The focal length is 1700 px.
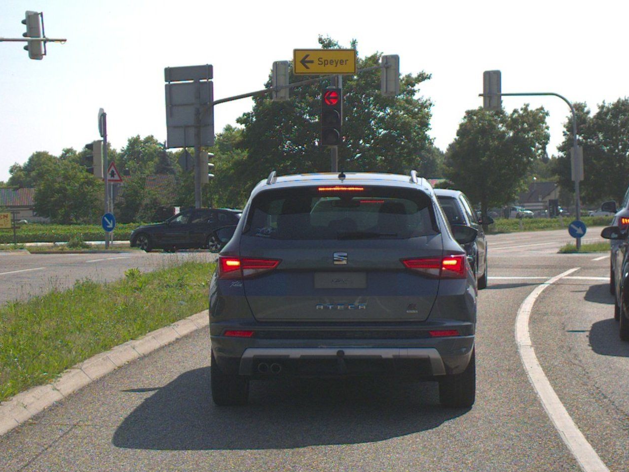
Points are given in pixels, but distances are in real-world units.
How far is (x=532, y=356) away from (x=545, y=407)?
349 centimetres

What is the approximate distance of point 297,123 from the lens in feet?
243

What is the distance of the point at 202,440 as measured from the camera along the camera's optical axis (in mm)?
10239

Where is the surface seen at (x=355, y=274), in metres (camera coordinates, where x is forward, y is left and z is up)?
(10.81, -0.26, -0.24)

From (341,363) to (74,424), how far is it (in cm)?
174

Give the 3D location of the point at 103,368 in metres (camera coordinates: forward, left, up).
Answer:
(13.38, 1.66, -1.03)

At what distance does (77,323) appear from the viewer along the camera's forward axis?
1675cm

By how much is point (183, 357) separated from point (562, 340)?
3.94m

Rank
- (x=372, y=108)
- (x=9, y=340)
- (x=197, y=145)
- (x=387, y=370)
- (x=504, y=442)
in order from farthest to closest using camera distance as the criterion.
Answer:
(x=372, y=108), (x=197, y=145), (x=9, y=340), (x=387, y=370), (x=504, y=442)

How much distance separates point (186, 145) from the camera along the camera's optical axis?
60.1m

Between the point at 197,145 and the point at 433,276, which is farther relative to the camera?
the point at 197,145

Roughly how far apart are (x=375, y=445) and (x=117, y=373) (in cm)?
378

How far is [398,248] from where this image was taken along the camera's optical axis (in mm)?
10824

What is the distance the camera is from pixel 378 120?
244 feet

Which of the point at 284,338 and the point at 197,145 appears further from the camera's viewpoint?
the point at 197,145

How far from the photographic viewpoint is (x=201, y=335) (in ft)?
56.1

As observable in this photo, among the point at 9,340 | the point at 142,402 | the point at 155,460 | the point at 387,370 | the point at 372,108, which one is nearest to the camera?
the point at 155,460

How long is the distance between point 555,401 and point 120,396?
10.2ft

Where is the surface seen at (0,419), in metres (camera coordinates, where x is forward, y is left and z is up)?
(10.44, 1.93, -1.12)

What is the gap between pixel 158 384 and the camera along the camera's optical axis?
13.0 m

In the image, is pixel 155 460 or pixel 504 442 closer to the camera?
pixel 155 460

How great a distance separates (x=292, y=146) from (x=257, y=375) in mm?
63999

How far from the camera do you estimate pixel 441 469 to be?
30.6ft
